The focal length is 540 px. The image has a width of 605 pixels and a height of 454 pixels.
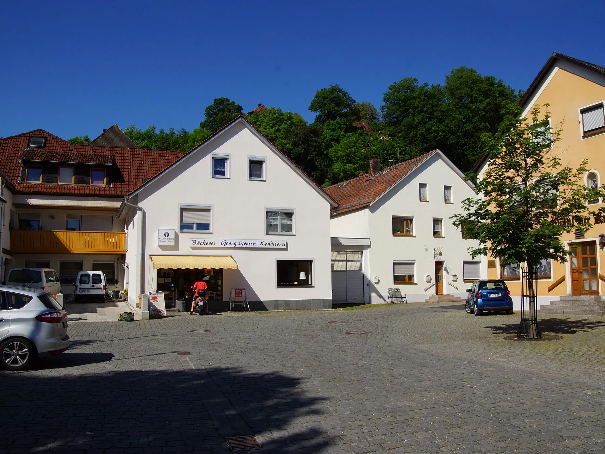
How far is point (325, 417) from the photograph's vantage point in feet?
22.9

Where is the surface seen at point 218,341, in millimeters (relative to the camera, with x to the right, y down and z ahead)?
(-2313, 3143, 15006)

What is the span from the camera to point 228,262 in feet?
85.5

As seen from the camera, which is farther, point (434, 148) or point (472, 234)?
point (434, 148)

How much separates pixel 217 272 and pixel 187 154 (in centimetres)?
597

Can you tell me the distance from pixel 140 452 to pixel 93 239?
99.6ft

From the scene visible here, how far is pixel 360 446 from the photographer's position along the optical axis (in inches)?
228

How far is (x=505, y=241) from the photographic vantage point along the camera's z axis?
14620 millimetres

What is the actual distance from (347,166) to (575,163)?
32092mm

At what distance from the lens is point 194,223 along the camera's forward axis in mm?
26804

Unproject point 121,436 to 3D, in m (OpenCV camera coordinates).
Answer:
(-2.02, 2.34, 6.12)

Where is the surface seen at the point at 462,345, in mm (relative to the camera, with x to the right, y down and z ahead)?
(4079, 3016, 13783)

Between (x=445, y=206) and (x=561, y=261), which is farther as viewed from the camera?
(x=445, y=206)

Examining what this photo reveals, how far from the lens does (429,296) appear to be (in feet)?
115

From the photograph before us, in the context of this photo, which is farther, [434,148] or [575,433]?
[434,148]

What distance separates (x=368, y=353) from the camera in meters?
12.6

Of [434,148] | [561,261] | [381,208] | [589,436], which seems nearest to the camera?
[589,436]

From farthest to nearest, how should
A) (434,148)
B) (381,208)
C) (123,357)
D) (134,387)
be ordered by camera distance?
(434,148) → (381,208) → (123,357) → (134,387)

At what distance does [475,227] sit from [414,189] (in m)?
20.8

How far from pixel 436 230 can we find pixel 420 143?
16962 mm

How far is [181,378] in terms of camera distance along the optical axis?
953cm

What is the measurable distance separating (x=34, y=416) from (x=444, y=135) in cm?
4733

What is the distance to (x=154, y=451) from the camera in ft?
18.4
